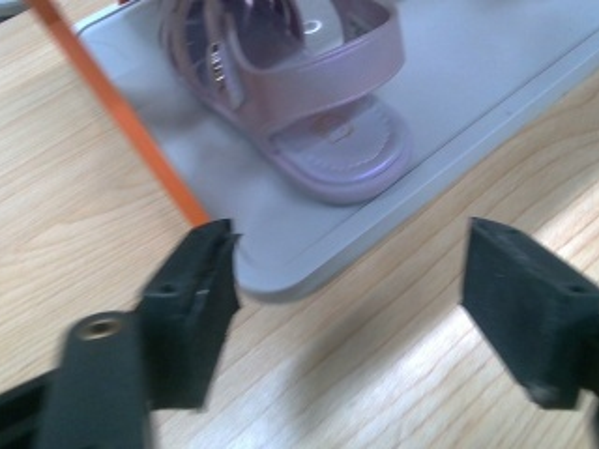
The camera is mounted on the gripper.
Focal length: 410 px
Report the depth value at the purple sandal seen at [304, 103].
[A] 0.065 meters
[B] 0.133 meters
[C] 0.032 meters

B

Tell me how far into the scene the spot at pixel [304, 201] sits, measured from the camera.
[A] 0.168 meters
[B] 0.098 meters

A

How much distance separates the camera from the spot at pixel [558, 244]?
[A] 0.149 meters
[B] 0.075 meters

A

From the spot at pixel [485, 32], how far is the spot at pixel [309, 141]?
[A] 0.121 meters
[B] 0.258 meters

A

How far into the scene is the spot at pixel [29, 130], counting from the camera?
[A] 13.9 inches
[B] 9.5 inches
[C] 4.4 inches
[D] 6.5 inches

B

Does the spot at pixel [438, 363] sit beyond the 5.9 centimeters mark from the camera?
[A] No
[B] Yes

B

